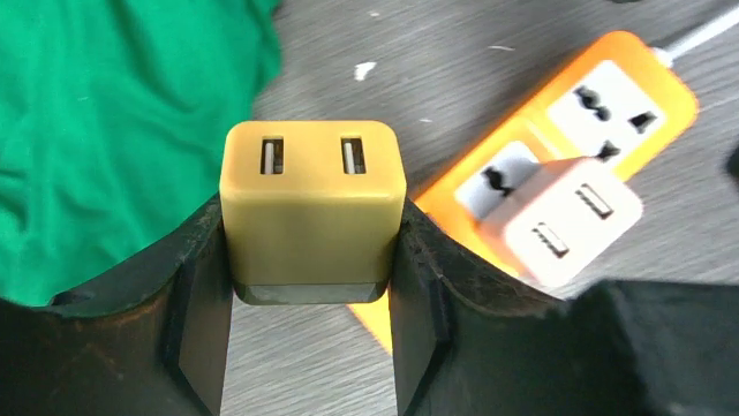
What is the distance between the yellow plug @ column 311, row 184 and the orange socket strip @ column 613, row 83, measured point to point? A rough figure will do. Reply in plain English.
~15cm
width of the yellow plug @ column 311, row 184? A rough figure will do. Reply in plain English.
Somewhere near 4cm.
From where this photo was taken, how far away is the orange socket strip? A rough figure will do. Reply in plain English.
It's 20cm away.
